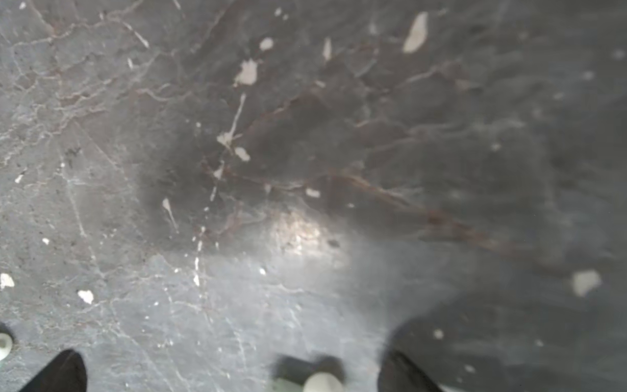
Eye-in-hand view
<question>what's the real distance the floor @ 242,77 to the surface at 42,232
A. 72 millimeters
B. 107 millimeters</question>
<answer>B</answer>
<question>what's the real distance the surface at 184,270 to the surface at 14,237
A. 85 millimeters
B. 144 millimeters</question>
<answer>A</answer>
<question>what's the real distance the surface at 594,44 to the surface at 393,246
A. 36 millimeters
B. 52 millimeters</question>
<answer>B</answer>
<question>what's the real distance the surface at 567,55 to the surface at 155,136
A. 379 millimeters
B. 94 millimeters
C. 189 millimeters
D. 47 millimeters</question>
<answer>B</answer>
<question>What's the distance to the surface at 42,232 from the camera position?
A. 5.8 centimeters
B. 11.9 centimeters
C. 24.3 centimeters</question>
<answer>B</answer>
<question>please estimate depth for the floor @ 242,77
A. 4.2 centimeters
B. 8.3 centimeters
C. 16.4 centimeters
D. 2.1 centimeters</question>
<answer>B</answer>
